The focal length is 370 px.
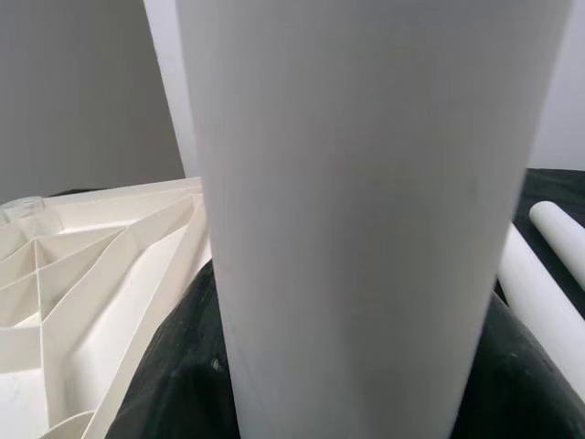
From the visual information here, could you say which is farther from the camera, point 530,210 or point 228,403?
point 530,210

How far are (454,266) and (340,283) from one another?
0.055 feet

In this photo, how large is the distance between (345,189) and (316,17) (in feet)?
0.065

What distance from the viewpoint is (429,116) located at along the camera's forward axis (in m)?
0.043

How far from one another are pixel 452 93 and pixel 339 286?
0.028 metres

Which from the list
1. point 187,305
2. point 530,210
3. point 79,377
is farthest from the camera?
point 530,210

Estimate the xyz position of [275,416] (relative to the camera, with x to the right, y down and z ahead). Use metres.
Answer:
(-0.003, 0.032, 0.058)

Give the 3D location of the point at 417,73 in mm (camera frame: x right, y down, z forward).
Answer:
(14, -16, 41)

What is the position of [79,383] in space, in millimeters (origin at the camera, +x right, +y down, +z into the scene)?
(-122, 96, 212)

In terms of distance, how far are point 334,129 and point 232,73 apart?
14mm

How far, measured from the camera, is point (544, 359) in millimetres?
61

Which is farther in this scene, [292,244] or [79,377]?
[79,377]

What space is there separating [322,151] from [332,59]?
10 mm

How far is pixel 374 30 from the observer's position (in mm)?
40

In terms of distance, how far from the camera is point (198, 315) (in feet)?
0.210

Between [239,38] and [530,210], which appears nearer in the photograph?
[239,38]

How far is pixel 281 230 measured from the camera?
0.050 meters

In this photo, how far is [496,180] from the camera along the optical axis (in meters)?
0.050

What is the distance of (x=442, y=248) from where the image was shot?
0.167 feet

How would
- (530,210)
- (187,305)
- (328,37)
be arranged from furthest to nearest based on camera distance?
(530,210)
(187,305)
(328,37)

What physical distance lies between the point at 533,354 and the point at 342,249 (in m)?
0.039

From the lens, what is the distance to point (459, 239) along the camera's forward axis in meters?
0.051

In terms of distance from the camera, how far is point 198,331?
6.1 cm
